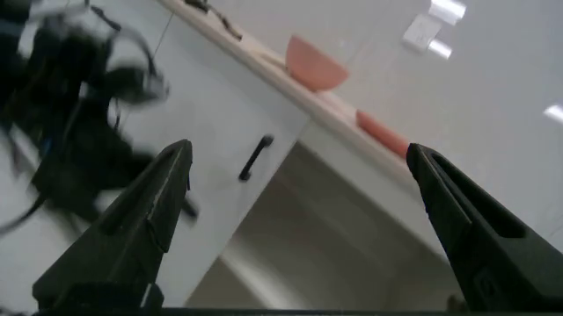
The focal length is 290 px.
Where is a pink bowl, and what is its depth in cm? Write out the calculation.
Pixel: (315, 69)
Edge pixels: (287, 51), (337, 85)
Size in pixels = √((337 - 287)² + (85 - 51)²) = 60 px
Real size ≈ 12.3 cm
Depth = focal length × real size / size in pixels = 290 × 12.3 / 60 = 59.5 cm
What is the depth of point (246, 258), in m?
0.649
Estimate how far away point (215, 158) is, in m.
0.589
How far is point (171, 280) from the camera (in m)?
0.667
